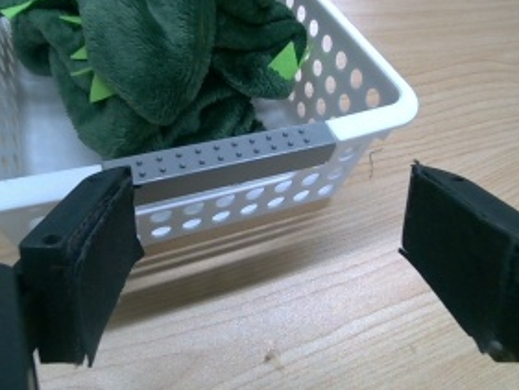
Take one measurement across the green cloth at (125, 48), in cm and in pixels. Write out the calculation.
Actual size ≈ 15.6 cm
Edges: (27, 66), (292, 18)
Size in the image = sqrt((292 - 27)^2 + (66 - 18)^2) = 269 px
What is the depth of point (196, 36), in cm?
14.5
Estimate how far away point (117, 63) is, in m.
0.14
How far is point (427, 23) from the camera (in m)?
0.35
